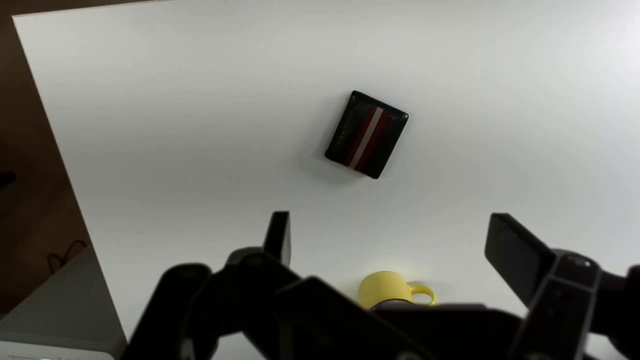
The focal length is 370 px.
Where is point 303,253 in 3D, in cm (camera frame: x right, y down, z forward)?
(-3.1, 12.0, 61.3)

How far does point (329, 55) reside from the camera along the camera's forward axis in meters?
0.51

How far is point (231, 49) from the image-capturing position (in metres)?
0.50

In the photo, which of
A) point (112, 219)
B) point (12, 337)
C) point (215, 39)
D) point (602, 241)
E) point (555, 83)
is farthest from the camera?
point (12, 337)

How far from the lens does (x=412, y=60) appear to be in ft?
1.70

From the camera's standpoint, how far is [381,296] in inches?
22.47

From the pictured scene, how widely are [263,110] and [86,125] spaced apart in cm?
25.9

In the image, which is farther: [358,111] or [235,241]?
[235,241]

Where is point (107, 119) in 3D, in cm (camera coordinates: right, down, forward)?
(-31.2, -9.0, 53.3)

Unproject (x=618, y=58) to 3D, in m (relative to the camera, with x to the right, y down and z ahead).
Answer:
(0.426, -0.177, 0.528)

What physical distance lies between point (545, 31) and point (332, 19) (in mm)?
298

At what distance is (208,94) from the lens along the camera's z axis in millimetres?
524

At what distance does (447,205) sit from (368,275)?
178 millimetres

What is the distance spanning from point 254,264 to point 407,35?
0.47 meters

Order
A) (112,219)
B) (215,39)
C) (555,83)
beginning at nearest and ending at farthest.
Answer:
(215,39), (555,83), (112,219)

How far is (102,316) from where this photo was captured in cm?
104.9

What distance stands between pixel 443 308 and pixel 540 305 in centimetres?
2.3

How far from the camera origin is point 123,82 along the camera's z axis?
0.52m

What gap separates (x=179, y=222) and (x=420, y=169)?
0.39m

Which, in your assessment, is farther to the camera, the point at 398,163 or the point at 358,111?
the point at 398,163

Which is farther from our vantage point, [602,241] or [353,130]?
[602,241]

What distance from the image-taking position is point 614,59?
20.80 inches

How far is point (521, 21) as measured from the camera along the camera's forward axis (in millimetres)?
506
